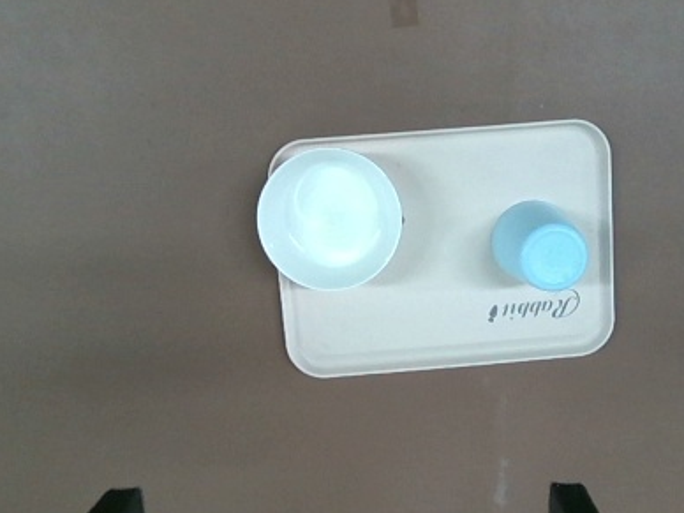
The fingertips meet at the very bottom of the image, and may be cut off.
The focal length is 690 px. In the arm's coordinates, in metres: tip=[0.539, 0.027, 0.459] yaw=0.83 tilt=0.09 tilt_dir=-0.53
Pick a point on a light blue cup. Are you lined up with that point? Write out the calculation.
Light blue cup: at (538, 249)
Going straight down, the gripper lands at: (371, 222)
Error right in the picture ≈ 0.132 m
Error up in the picture ≈ -0.014 m
Picture right, in the arm's axes = (cos(yaw), sin(yaw)) = (cos(0.83), sin(0.83)) = (0.675, 0.738)
Picture up, in the arm's axes = (-sin(yaw), cos(yaw)) = (-0.738, 0.675)
Move = error right · picture right + error up · picture up = 0.132 · (0.675, 0.738) + (-0.014) · (-0.738, 0.675) = (0.099, 0.088) m
New position = tip + move = (0.539, 0.027) + (0.099, 0.088) = (0.638, 0.115) m
Length of the move = √(0.099² + 0.088²) = 0.132 m
Lined up (within 0.02 m)? 0.132 ≥ 0.02, so no
